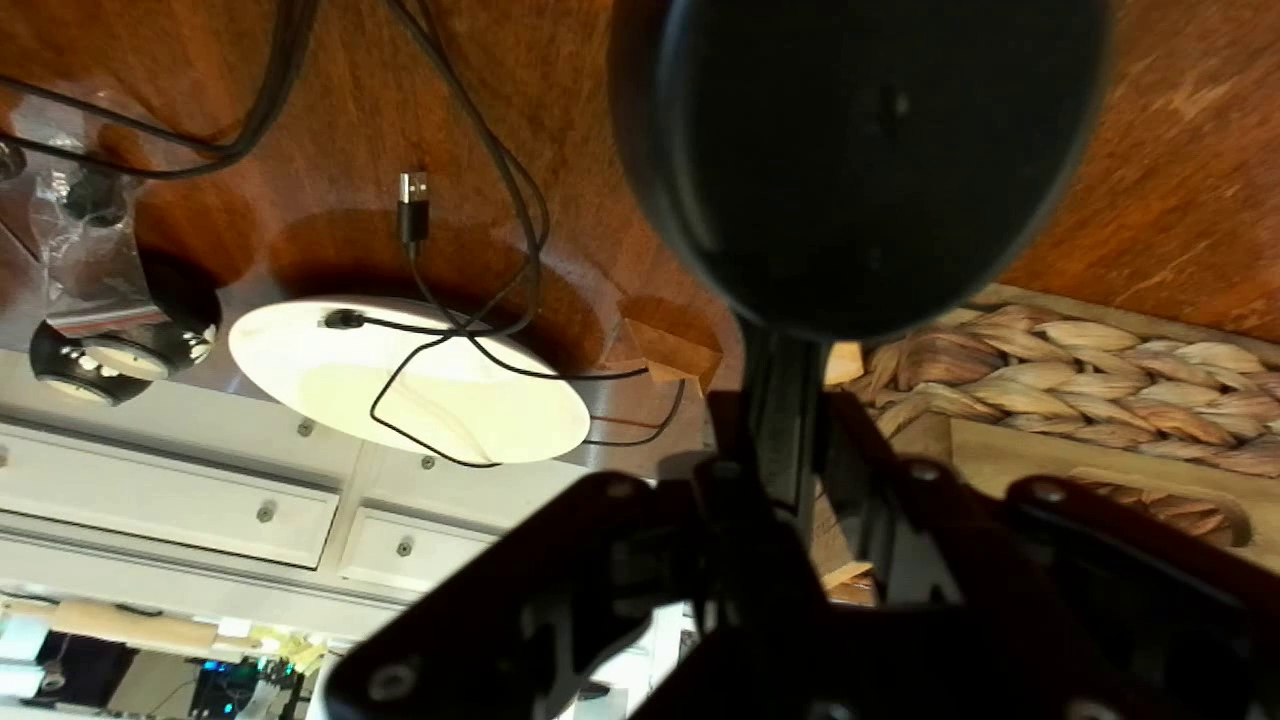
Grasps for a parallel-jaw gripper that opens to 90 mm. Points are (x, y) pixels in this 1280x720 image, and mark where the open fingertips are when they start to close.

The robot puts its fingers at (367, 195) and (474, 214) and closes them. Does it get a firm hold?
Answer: Yes

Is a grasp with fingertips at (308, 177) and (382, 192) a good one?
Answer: No

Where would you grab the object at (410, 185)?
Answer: [[386, 200], [457, 211]]

